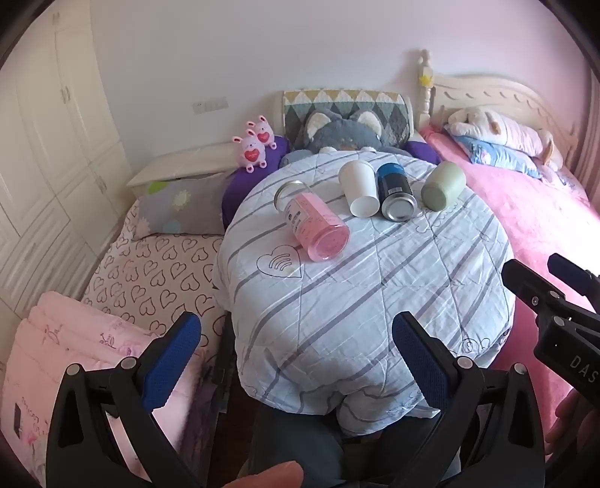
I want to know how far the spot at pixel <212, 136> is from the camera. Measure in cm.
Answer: approximately 139.5 cm
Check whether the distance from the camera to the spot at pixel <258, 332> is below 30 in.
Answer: yes
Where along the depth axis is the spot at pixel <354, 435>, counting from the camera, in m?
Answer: approximately 0.324 m
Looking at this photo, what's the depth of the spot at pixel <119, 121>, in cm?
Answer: approximately 127.5 cm
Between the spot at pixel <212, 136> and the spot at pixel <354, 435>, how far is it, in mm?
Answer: approximately 1697 mm
